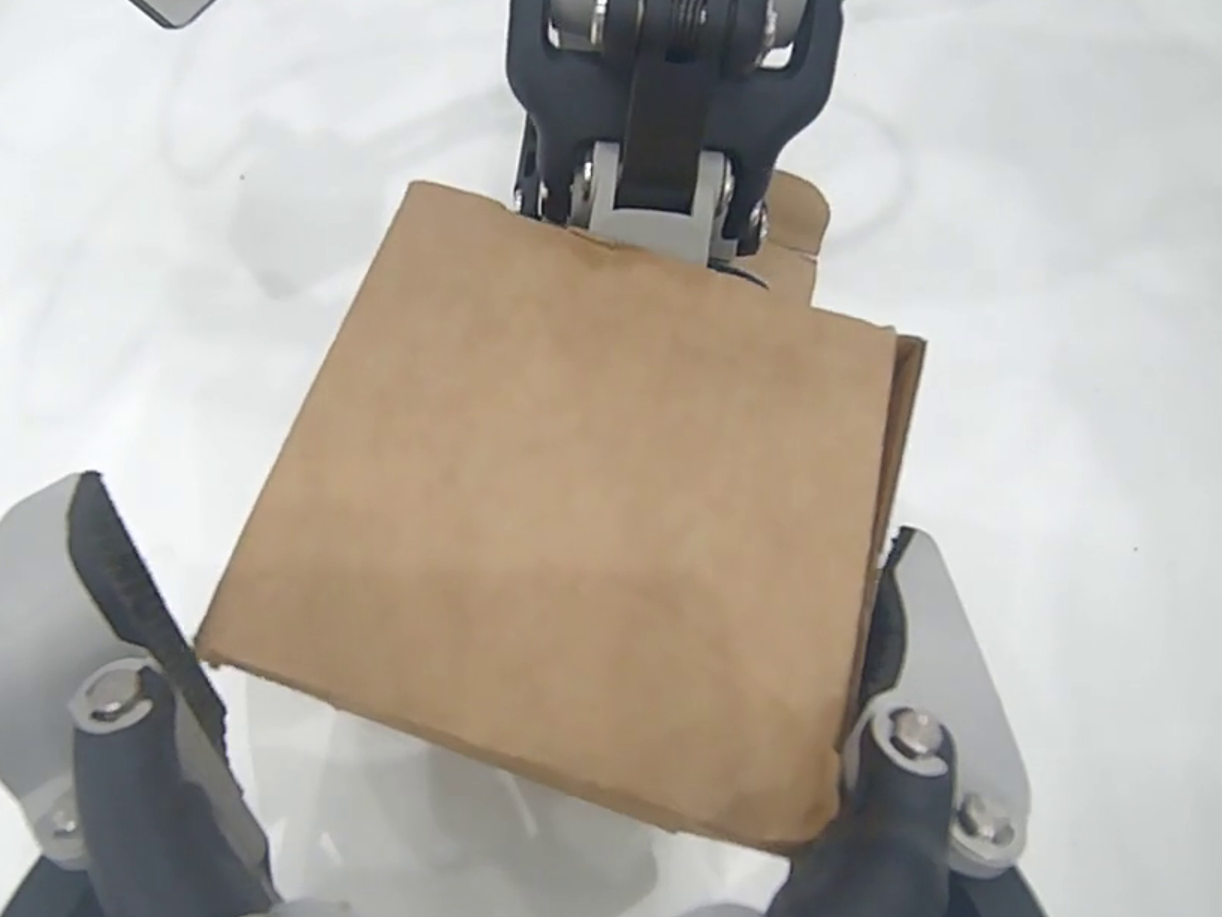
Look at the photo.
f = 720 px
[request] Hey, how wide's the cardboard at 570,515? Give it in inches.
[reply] ~3.2 in
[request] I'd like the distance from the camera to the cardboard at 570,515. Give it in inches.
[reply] ~3.6 in
